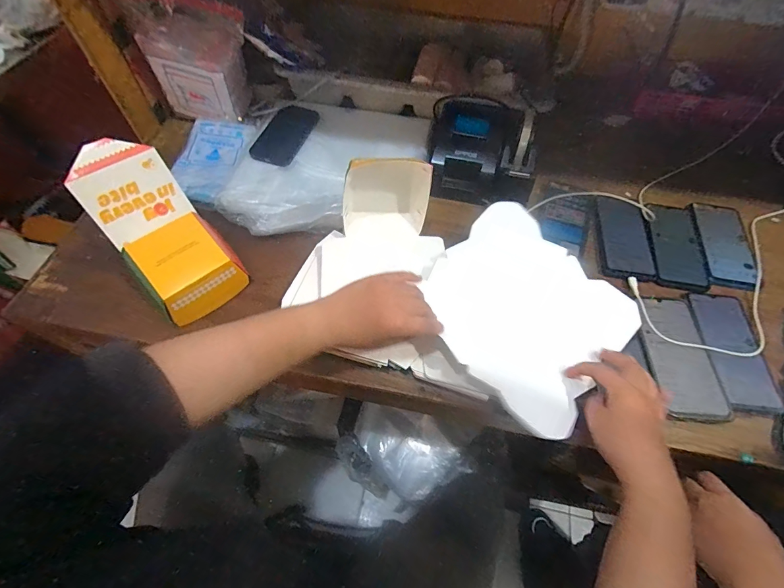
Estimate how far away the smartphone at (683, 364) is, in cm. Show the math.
Opposite edges: (653, 299), (704, 421)
Actual span across the line of sight ≈ 17.0 cm
Span in pixels = √((704 - 653)² + (421 - 299)²) = 132 px
Focal length ≈ 370 px
Distance = focal length · actual span / span in pixels = 370 · 17.0 / 132 = 47.7 cm
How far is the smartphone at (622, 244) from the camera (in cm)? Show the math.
Opposite edges: (614, 199), (626, 277)
Actual span across the line of sight ≈ 12.3 cm
Span in pixels = √((626 - 614)² + (277 - 199)²) = 79 px
Distance = focal length · actual span / span in pixels = 370 · 12.3 / 79 = 57.6 cm
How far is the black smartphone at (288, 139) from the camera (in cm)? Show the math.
Opposite edges: (302, 106), (264, 163)
Actual span across the line of sight ≈ 11.7 cm
Span in pixels = √((302 - 264)² + (163 - 106)²) = 69 px
Distance = focal length · actual span / span in pixels = 370 · 11.7 / 69 = 62.7 cm
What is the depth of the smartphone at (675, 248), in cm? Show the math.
Opposite edges: (672, 207), (685, 289)
Actual span across the line of sight ≈ 12.5 cm
Span in pixels = √((685 - 672)² + (289 - 207)²) = 83 px
Distance = focal length · actual span / span in pixels = 370 · 12.5 / 83 = 55.7 cm
